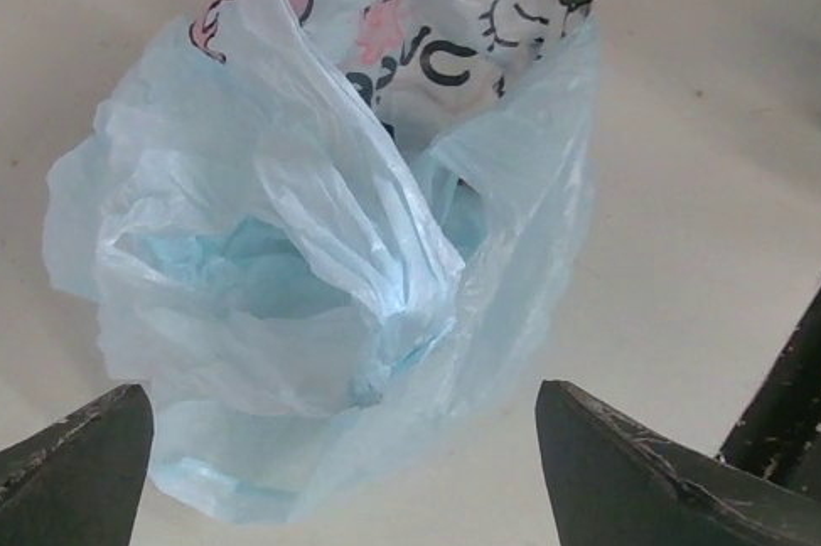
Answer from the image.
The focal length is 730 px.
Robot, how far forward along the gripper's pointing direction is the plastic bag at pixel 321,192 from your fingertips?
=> around 7.7 centimeters
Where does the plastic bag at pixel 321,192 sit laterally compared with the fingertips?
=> left by 0.6 centimeters
